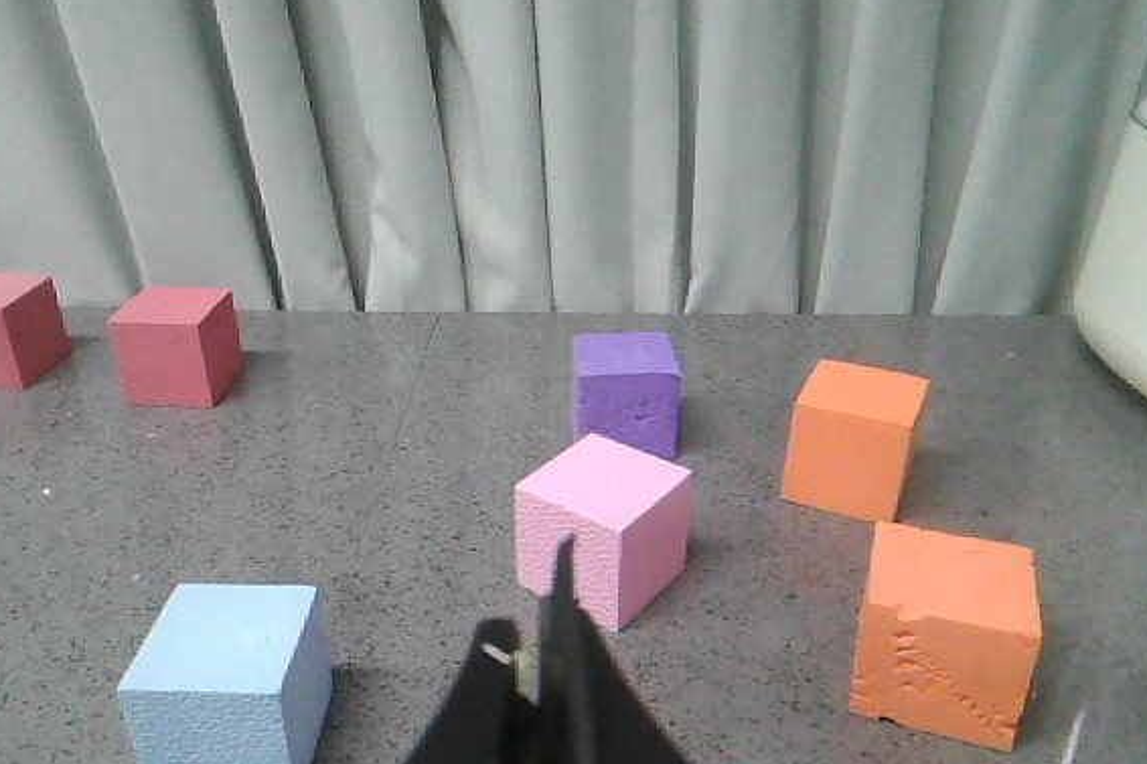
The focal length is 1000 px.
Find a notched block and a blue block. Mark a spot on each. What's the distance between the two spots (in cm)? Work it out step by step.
Notched block: at (951, 625), depth ~ 38.5 cm
Blue block: at (225, 690), depth ~ 35.9 cm
Gap across the image ~ 27.1 cm
Depth gap = 38.5 - 35.9 = 2.6 cm
Distance = sqrt(gap across the image**2 + depth gap**2) = sqrt(27.1**2 + 2.6**2) = 27.2 cm
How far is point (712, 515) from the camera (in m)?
0.55
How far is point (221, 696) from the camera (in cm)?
35.9
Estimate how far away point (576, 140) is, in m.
0.71
